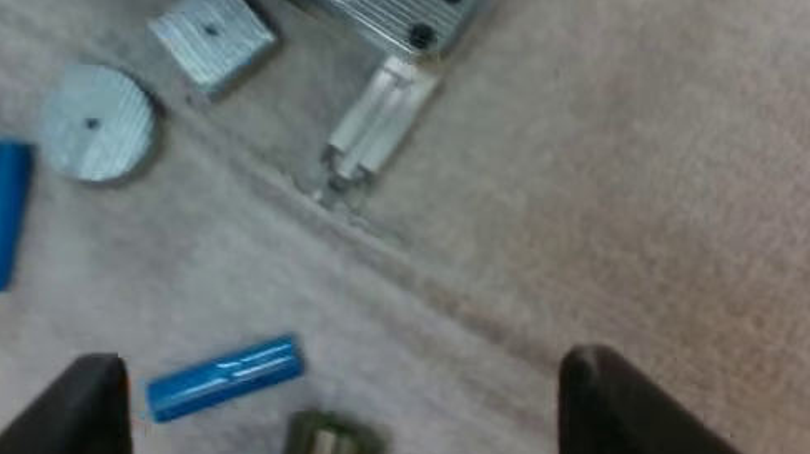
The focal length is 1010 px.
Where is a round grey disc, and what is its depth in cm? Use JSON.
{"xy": [98, 118], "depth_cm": 42.7}
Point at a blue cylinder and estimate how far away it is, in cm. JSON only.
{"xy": [5, 188], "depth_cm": 43.9}
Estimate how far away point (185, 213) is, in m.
0.45
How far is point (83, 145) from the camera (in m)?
0.43
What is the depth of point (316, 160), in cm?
44.5
